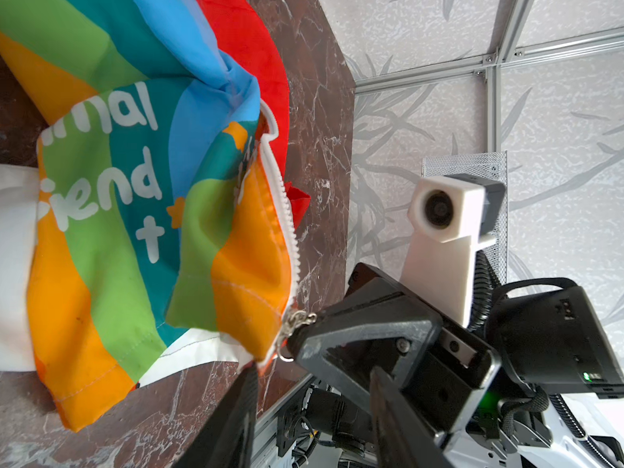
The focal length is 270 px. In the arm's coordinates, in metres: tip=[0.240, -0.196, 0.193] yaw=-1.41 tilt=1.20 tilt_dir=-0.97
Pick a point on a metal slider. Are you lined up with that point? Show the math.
Metal slider: pixel (297, 320)
Spot straight below the gripper: (59, 316)
Gap right in the picture ~ 0.030 m
Gap up in the picture ~ 0.007 m
Picture right, in the arm's axes = (cos(yaw), sin(yaw)) = (cos(-1.41), sin(-1.41)) = (0.160, -0.987)
Picture up, in the arm's axes = (-sin(yaw), cos(yaw)) = (0.987, 0.160)
Move = gap right * picture right + gap up * picture up = 0.030 * (0.160, -0.987) + 0.007 * (0.987, 0.160) = (0.012, -0.028) m
New position = tip + move = (0.240, -0.196) + (0.012, -0.028) = (0.252, -0.224) m
Distance to move = sqrt(0.012**2 + (-0.028)**2) = 0.030 m
Lined up (within 0.02 m)? 0.030 >= 0.02, so no
